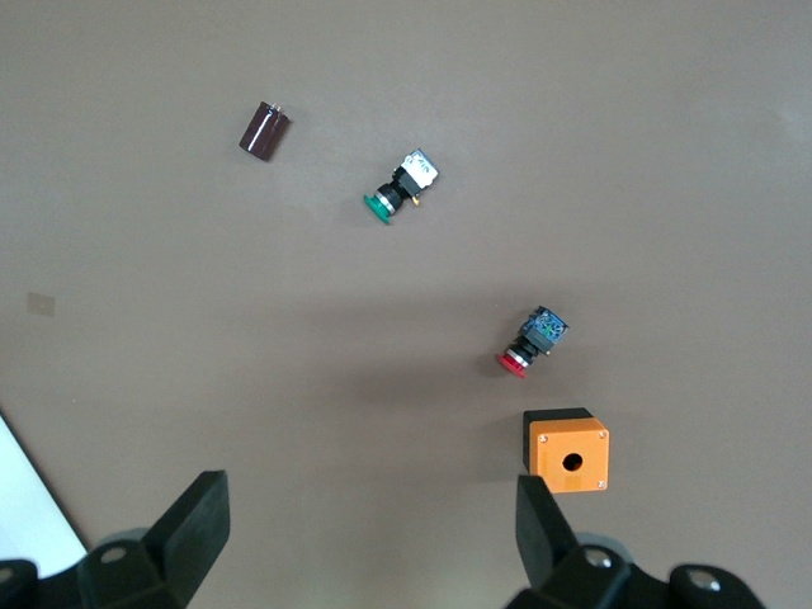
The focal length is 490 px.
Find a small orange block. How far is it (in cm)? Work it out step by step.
Position in the image: (565, 440)
Opposite edges: (567, 409), (567, 491)
Span in pixels = 491 − 409 = 82 px
True span ≈ 9.1 cm
Distance = focal length × true span / span in pixels = 490 × 9.1 / 82 = 54.4 cm
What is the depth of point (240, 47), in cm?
49.8
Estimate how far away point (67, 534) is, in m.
0.583
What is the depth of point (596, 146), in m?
0.523
